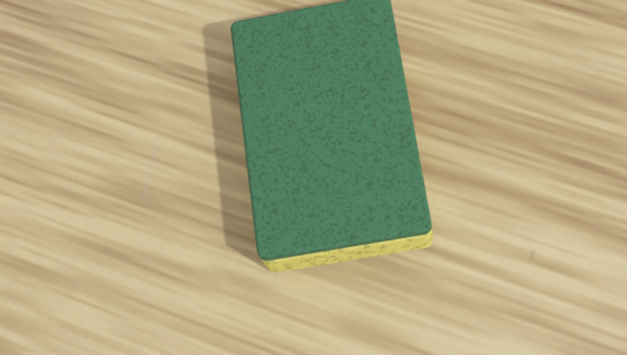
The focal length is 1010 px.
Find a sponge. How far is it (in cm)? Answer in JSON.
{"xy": [329, 135], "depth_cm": 38.1}
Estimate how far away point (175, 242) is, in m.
0.40
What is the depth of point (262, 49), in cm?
39.7
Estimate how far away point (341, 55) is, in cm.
39.1
